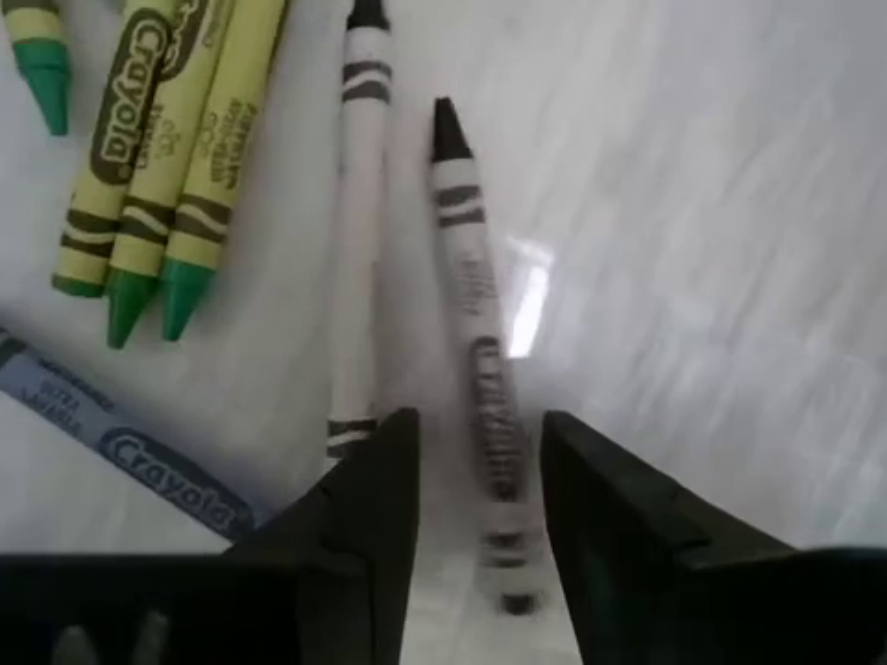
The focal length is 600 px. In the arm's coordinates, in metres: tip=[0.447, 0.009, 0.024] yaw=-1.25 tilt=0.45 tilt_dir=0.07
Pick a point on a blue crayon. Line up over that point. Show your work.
Blue crayon: at (0, 359)
Going straight down, the gripper lands at: (472, 434)
Gap right in the picture ≈ -0.081 m
Gap up in the picture ≈ 0.013 m
Picture right, in the arm's axes = (cos(yaw), sin(yaw)) = (cos(-1.25), sin(-1.25)) = (0.315, -0.949)
Picture up, in the arm's axes = (-sin(yaw), cos(yaw)) = (0.949, 0.315)
Move = gap right * picture right + gap up * picture up = -0.081 * (0.315, -0.949) + 0.013 * (0.949, 0.315) = (-0.013, 0.081) m
Target = tip + move = (0.447, 0.009) + (-0.013, 0.081) = (0.434, 0.090) m
Length of the move = sqrt((-0.013)^2 + 0.081^2) = 0.082 m
Lined up already (within 0.02 m)? 0.082 >= 0.02, so no
